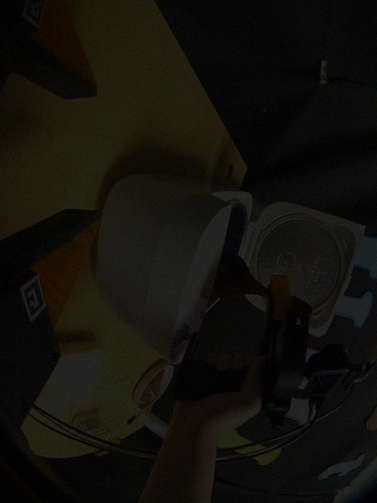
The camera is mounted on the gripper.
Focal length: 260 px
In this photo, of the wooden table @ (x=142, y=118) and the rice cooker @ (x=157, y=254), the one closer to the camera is the rice cooker.
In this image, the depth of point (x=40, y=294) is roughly 9 cm.
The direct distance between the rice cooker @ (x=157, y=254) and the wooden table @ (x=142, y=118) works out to 20 cm.
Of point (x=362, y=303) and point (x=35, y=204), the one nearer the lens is point (x=35, y=204).
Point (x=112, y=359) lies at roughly 54 cm from the camera.
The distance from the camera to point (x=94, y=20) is 18 cm.
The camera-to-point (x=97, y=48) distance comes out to 21 cm.
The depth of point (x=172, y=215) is 27 cm.
